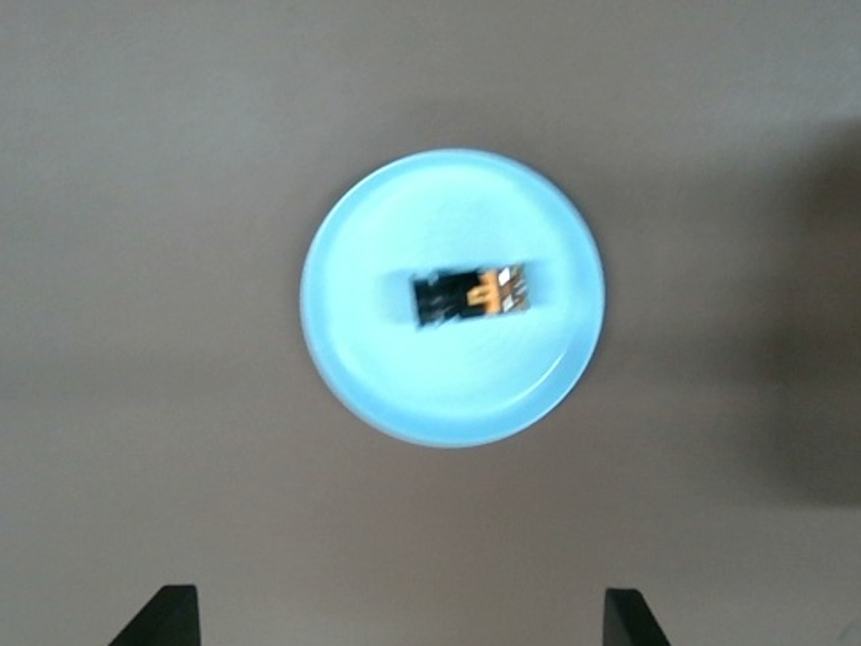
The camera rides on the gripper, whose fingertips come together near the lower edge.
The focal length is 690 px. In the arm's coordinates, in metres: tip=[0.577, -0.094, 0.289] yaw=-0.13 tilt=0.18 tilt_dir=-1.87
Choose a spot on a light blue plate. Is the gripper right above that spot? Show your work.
Light blue plate: at (460, 384)
Spot straight below the gripper: (441, 342)
Offset right in the picture ≈ 0.013 m
Offset up in the picture ≈ -0.028 m
Picture right, in the arm's axes = (cos(yaw), sin(yaw)) = (cos(-0.13), sin(-0.13)) = (0.992, -0.130)
Picture up, in the arm's axes = (-sin(yaw), cos(yaw)) = (0.130, 0.992)
Move = offset right * picture right + offset up * picture up = 0.013 * (0.992, -0.130) + (-0.028) * (0.130, 0.992) = (0.009, -0.029) m
Goal = tip + move = (0.577, -0.094) + (0.009, -0.029) = (0.586, -0.123) m
Length of the move = sqrt(0.009^2 + (-0.029)^2) = 0.030 m
Lined up (within 0.02 m)? 0.030 >= 0.02, so no
